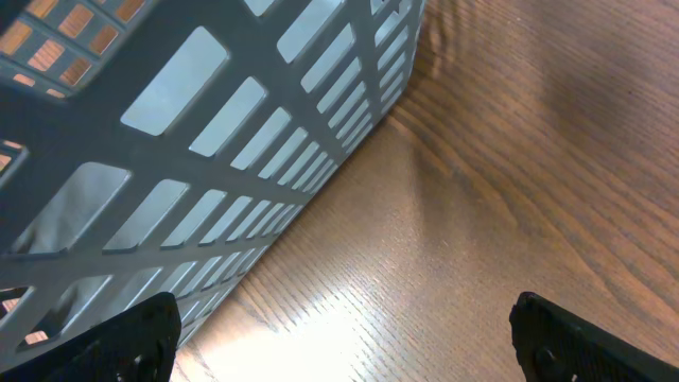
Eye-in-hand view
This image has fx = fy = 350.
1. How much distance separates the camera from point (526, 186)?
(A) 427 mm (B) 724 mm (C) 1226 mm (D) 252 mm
D
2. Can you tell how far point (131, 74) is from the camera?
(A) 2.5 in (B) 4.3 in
A
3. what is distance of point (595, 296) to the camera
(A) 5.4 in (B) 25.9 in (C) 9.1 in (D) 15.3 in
C
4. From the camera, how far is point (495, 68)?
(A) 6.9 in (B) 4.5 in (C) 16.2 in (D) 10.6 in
D
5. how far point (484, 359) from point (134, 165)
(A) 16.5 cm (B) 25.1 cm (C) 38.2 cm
B
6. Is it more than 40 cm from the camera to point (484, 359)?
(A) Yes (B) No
B
